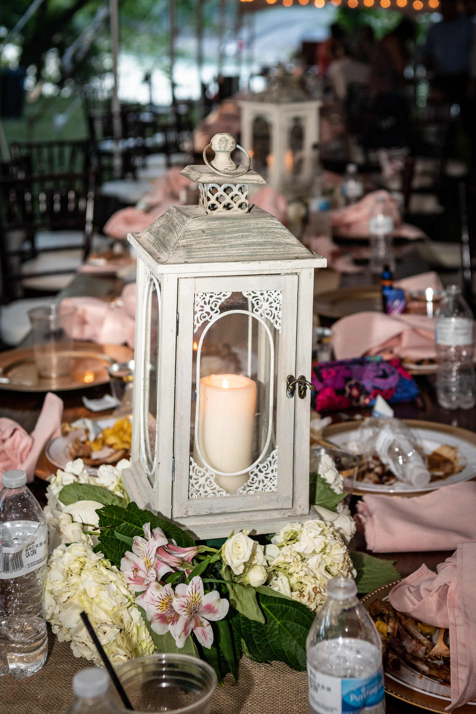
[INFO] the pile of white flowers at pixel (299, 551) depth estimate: 1.4 m
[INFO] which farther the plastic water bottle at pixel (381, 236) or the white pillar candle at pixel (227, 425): the plastic water bottle
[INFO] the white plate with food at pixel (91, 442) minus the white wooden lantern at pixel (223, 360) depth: 0.4 m
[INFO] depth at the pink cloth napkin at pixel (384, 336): 2.3 m
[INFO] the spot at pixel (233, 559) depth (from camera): 1.3 m
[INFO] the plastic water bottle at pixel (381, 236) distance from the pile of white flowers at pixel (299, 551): 1.8 m
